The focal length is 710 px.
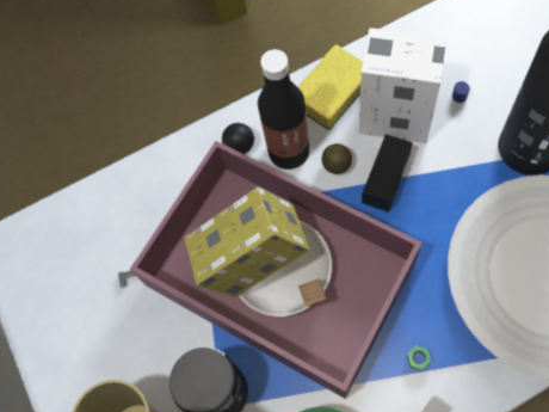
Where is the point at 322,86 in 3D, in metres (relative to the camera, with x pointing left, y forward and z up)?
(-0.069, 1.004, 0.171)

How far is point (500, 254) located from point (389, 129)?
8.87 inches

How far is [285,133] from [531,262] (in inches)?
14.19

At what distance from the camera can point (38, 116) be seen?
2115mm

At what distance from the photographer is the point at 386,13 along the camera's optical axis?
2.140 meters

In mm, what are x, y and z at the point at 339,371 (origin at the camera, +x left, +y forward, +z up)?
(-81, 886, -205)

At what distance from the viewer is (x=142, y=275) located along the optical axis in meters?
0.880

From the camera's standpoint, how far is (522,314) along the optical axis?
88.9cm

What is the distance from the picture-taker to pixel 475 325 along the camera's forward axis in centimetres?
87.5

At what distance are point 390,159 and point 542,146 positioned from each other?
0.194 metres

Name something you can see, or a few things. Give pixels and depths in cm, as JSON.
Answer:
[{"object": "bottle", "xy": [283, 114], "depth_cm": 85.9}, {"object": "box", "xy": [245, 243], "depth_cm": 81.7}, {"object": "sponge", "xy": [332, 86], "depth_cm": 100.2}]

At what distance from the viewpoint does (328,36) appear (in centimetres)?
212.8

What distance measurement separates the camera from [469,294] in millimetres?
894

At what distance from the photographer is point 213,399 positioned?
0.776m
